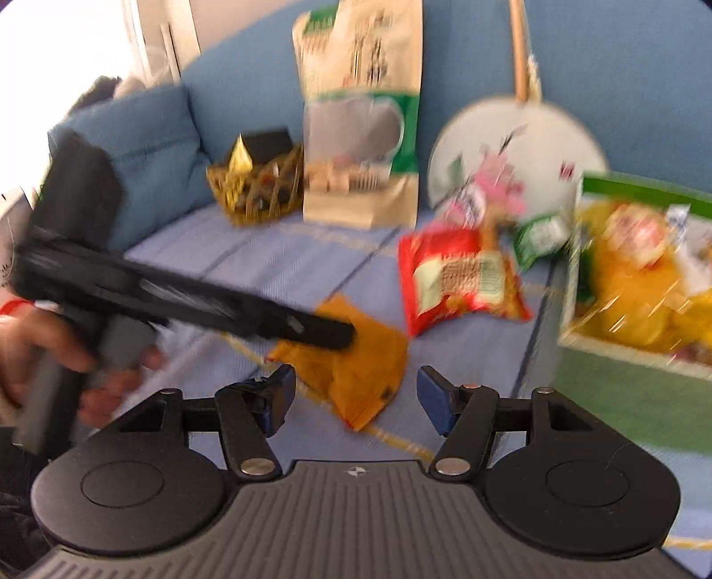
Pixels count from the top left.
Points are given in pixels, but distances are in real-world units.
Prompt: how far away is the point at (360, 244) from the point at (388, 170)
Response: 0.084 m

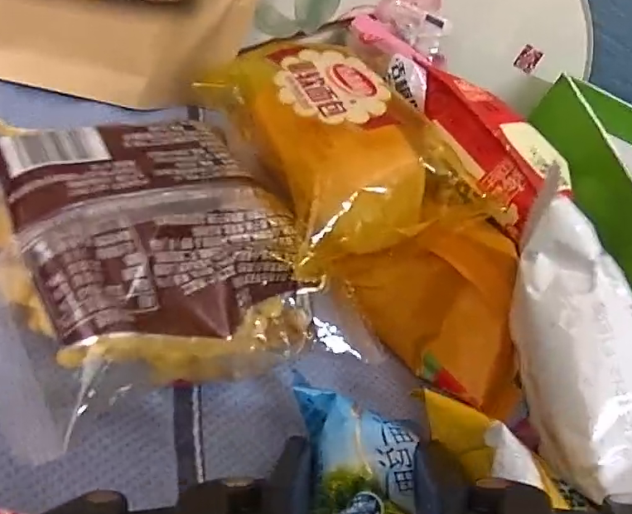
Prompt: how far away is the point at (422, 37) from the point at (67, 448)
Response: 0.242 m

